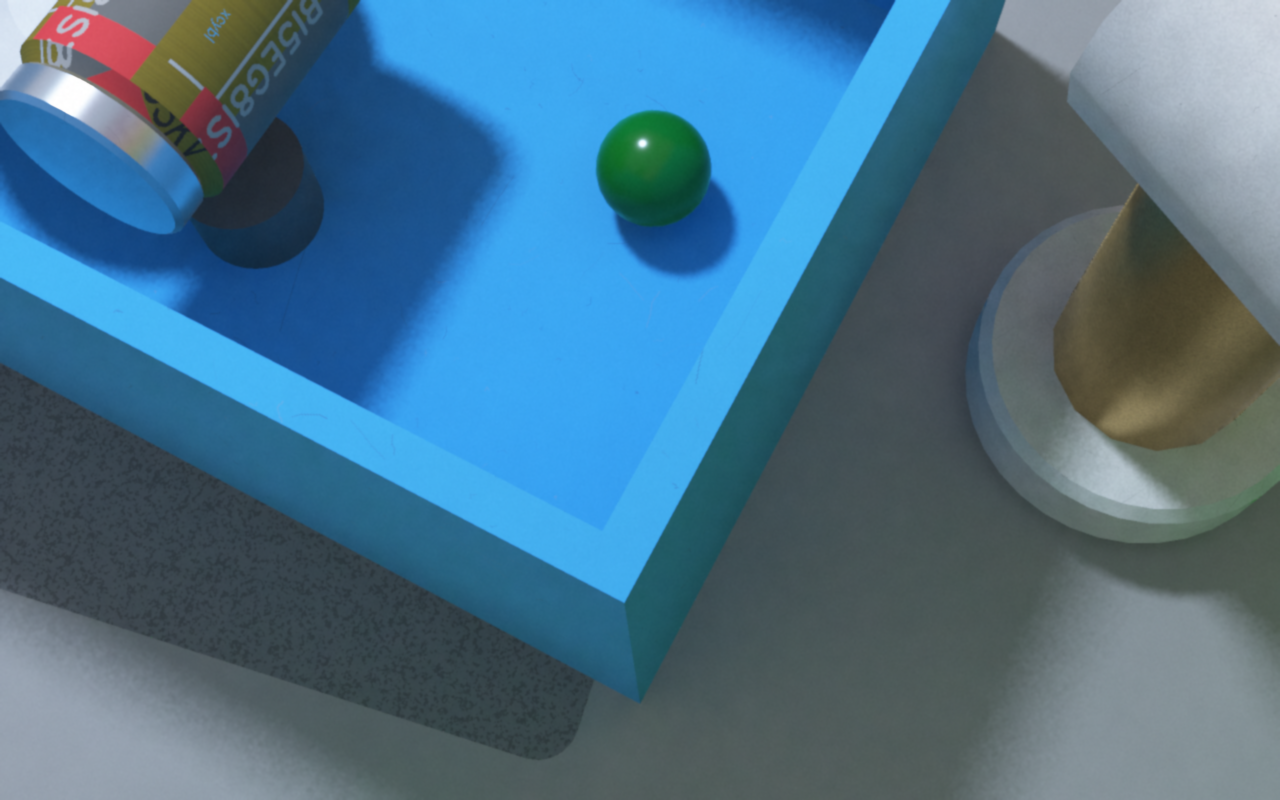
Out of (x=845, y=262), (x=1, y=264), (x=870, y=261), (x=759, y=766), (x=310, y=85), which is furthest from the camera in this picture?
(x=310, y=85)

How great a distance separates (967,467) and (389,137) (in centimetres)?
25.4

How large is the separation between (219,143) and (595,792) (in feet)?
0.809

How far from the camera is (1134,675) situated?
0.550m

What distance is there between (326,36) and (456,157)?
9.5cm

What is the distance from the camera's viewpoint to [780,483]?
1.887 ft

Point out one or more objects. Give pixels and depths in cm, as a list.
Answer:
- jar (159, 95): 48.3 cm

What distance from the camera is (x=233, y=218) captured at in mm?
572

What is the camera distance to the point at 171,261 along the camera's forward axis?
23.86 inches

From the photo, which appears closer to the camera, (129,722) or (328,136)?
(129,722)

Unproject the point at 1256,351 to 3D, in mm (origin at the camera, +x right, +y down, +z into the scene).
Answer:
(174, -14, 450)

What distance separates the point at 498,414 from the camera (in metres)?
0.583

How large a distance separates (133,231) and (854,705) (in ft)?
1.057

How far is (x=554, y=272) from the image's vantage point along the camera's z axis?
60.1cm

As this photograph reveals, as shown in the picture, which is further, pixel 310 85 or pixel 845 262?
pixel 310 85

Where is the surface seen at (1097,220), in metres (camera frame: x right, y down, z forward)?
(0.163, -0.064, 0.568)

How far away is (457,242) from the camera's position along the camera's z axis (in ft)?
1.988

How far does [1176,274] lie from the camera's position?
435mm
